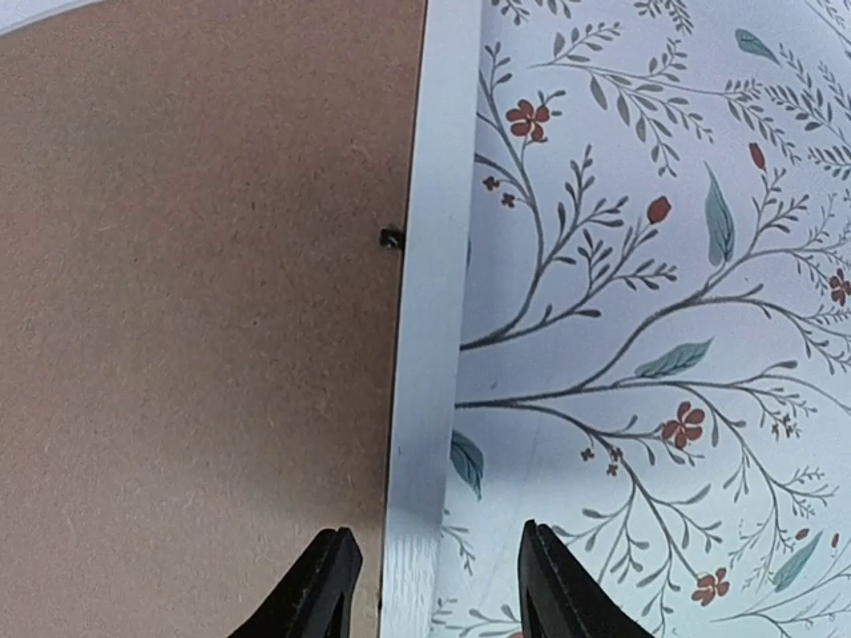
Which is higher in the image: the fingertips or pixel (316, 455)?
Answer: Pixel (316, 455).
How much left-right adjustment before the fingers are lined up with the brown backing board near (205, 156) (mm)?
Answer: Left 63 millimeters.
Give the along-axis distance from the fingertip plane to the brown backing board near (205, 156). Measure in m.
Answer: Approx. 0.057 meters.
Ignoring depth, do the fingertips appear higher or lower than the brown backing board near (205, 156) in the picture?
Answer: Lower.
